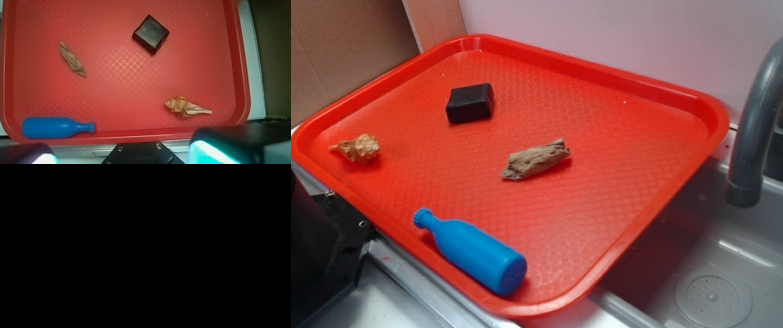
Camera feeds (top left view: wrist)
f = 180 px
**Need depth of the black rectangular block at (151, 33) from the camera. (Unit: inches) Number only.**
11.7

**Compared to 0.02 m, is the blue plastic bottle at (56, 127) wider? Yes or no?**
yes

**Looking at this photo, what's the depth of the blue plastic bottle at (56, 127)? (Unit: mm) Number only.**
276

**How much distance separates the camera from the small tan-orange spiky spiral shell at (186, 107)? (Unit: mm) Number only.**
292

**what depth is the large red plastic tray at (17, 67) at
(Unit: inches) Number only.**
12.1

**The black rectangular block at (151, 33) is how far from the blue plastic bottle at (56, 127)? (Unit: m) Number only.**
0.217

